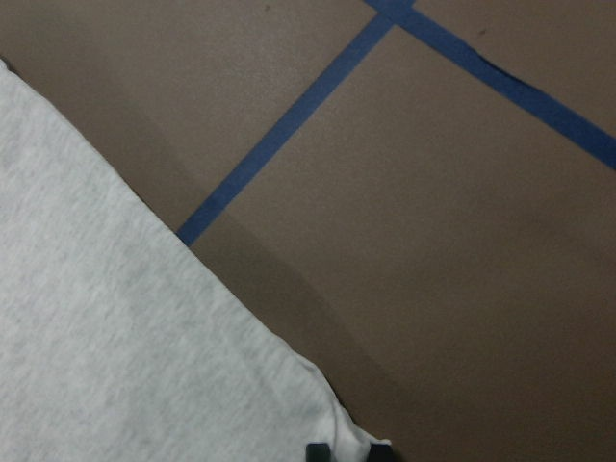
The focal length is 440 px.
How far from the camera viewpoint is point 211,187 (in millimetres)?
203

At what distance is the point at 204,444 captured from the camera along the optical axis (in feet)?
0.583

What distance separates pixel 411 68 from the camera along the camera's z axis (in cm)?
19.1

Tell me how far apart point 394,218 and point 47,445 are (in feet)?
0.591

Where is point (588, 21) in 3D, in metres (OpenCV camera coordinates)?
(0.111, -0.083, 0.176)

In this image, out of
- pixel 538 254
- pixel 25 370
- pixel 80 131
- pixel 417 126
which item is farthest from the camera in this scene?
pixel 80 131

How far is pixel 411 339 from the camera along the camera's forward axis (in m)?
0.167

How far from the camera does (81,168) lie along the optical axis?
21.4cm

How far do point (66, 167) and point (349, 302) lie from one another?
0.152 metres

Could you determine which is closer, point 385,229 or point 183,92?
point 385,229

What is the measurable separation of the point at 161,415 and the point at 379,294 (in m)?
0.104

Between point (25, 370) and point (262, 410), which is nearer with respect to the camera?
point (262, 410)

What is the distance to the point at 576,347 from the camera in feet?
0.503

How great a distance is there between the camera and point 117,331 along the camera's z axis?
0.198 m

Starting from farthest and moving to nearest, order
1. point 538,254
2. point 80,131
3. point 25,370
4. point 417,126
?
1. point 80,131
2. point 25,370
3. point 417,126
4. point 538,254

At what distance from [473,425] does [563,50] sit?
0.148 m

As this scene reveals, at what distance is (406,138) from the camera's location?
7.27 inches

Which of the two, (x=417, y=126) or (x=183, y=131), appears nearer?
(x=417, y=126)

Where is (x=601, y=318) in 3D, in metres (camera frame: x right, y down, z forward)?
(0.101, 0.031, 0.153)

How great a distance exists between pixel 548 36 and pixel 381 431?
6.62 inches

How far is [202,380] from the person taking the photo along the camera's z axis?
183 millimetres

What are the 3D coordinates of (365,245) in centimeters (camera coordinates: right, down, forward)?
(2.3, 0.7, 17.9)

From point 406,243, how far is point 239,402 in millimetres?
92
